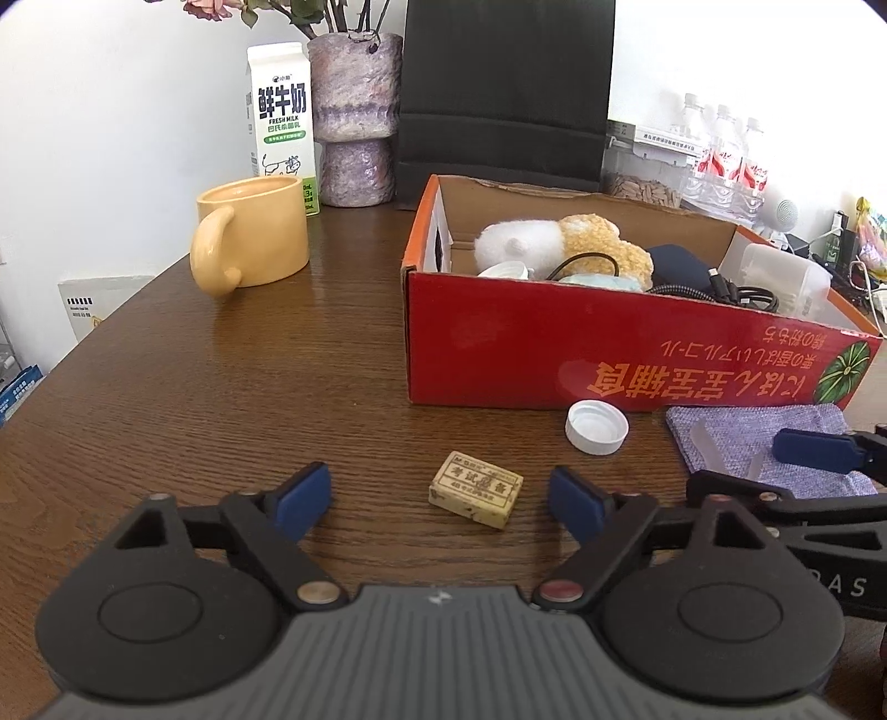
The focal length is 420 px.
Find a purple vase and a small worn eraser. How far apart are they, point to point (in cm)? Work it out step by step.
Purple vase: at (355, 117), depth: about 43.0 cm
Small worn eraser: at (475, 496), depth: about 14.7 cm
Offset in the image plane: about 37.4 cm
Depth offset = 43.0 - 14.7 = 28.3 cm
Straight-line distance = sqrt(offset in the image plane^2 + depth offset^2) = sqrt(37.4^2 + 28.3^2) = 46.9 cm
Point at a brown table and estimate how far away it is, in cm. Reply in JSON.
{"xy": [222, 388], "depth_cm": 20.9}
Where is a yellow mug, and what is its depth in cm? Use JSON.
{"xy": [260, 236], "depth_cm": 29.1}
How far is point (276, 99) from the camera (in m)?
0.377
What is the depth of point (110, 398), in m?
0.194
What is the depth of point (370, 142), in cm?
46.9
